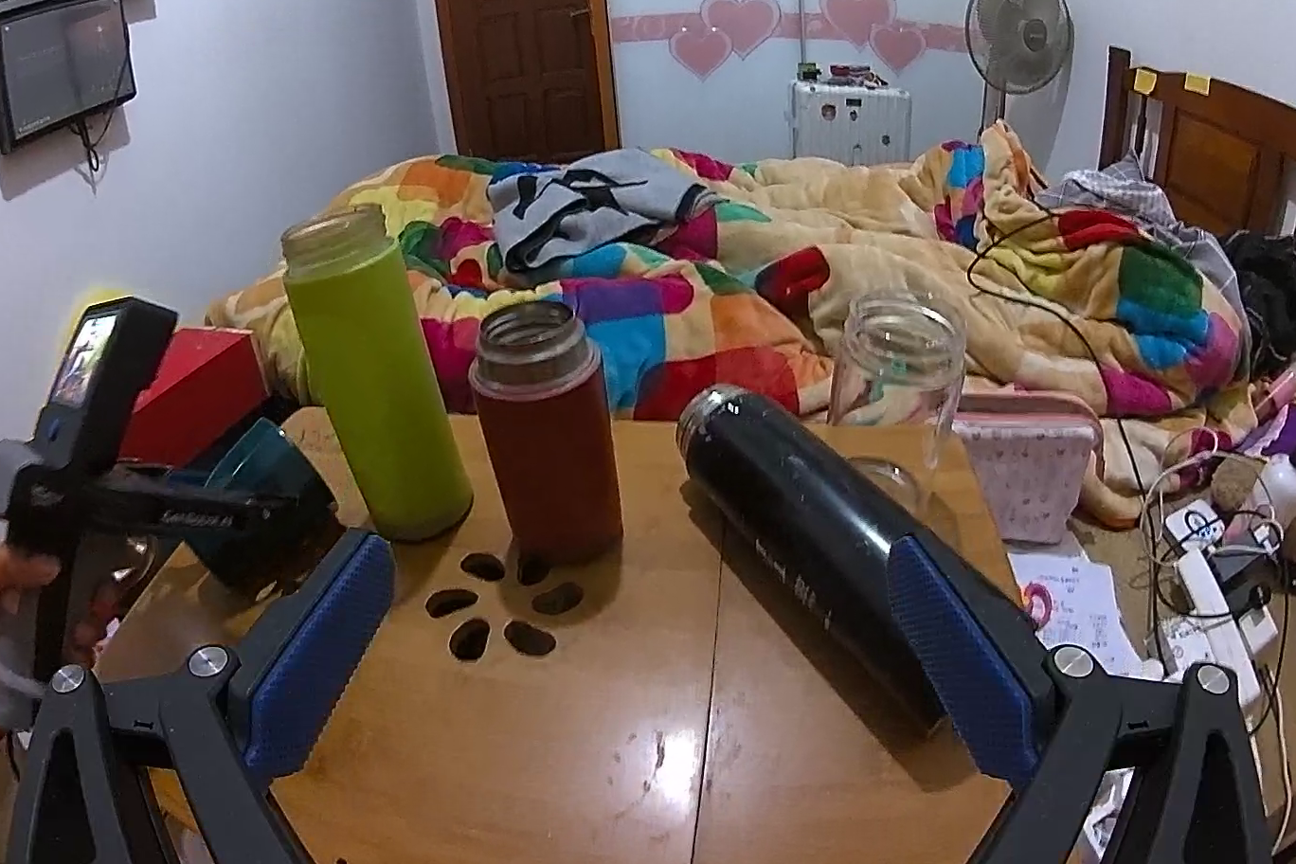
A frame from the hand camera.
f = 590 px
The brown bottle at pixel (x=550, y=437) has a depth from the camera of 9.8in.
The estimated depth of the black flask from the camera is 9.2in.
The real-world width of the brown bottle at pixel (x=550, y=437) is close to 2.3in.
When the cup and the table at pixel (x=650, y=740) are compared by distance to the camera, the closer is the table.
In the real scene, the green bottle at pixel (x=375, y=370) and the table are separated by 8.1in, point to point.
